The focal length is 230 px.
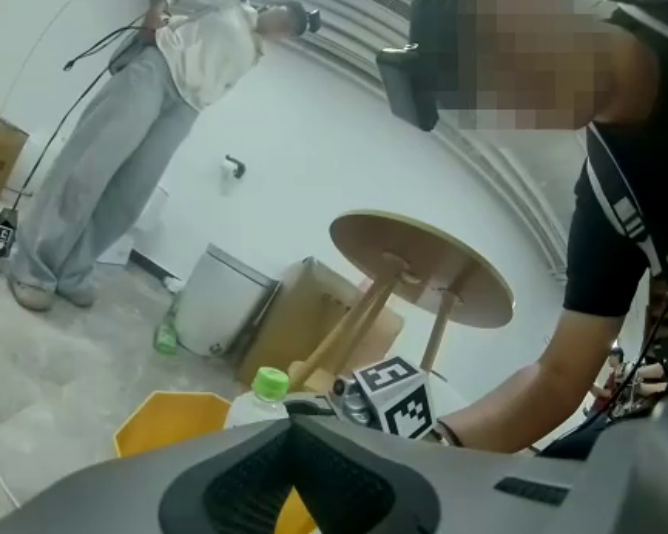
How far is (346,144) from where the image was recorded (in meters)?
2.115

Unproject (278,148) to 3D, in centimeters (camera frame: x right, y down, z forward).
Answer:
(-44.1, -101.5, 187.2)

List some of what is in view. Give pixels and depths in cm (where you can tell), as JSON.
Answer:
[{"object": "white pedal bin", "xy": [222, 301], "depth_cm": 89.8}, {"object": "small green bottle", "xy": [167, 338], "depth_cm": 77.5}, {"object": "round wooden table", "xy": [426, 260]}]

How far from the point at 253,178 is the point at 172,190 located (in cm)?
66.3

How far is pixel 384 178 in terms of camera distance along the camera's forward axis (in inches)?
89.51

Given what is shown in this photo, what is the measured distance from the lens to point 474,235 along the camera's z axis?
9.069ft

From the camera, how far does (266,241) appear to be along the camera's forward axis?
1.838 m

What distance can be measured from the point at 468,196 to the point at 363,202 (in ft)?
4.882

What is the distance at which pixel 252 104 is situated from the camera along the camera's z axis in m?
1.780

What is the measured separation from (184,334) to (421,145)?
9.220 feet

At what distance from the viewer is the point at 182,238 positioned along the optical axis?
5.176 feet

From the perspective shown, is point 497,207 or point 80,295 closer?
point 80,295

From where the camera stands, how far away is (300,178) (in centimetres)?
194.6

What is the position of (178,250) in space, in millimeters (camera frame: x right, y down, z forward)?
(-1190, -156, 1563)

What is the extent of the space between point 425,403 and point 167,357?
936 mm

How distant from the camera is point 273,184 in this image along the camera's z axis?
1860 mm

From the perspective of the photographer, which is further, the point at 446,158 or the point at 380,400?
the point at 446,158

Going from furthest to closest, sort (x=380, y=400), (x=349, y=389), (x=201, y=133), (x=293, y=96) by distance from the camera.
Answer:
(x=293, y=96) → (x=201, y=133) → (x=349, y=389) → (x=380, y=400)
